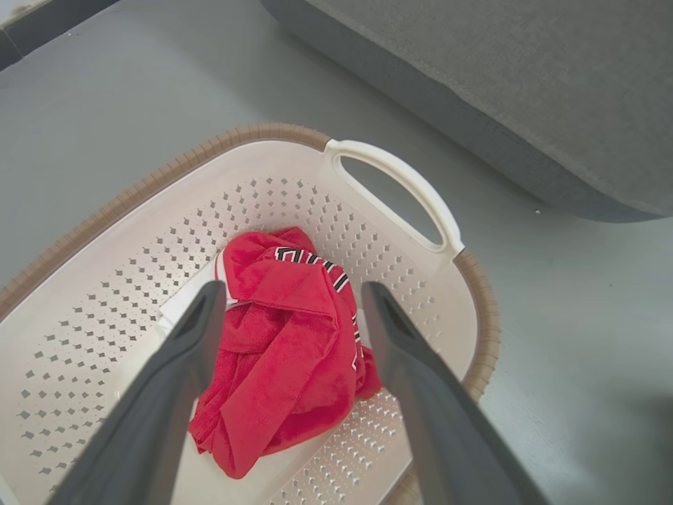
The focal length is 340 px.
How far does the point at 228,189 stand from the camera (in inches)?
11.10

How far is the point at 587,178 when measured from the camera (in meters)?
0.322

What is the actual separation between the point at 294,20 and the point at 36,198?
38.7 cm

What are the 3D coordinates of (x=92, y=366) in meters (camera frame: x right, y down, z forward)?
(-0.220, 0.103, 0.278)

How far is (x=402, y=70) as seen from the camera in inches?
14.55

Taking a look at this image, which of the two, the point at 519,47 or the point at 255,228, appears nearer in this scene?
the point at 519,47

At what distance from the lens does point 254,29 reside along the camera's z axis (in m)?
0.526

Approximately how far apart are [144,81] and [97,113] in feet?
0.265

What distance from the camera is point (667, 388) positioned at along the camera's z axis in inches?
16.18

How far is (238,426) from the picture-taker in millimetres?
255

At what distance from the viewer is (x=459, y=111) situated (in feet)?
1.191

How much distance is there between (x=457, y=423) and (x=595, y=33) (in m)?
0.304

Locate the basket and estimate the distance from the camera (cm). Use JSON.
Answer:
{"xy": [84, 224], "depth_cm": 20.4}

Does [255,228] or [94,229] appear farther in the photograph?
[255,228]

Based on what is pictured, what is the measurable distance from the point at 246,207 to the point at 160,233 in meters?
0.082

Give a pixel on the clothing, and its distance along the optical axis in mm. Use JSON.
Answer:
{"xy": [287, 351], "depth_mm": 269}

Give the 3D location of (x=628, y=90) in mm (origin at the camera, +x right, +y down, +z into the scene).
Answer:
(208, -115, 257)

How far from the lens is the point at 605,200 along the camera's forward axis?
33.0 centimetres

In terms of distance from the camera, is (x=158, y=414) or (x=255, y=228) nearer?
(x=158, y=414)
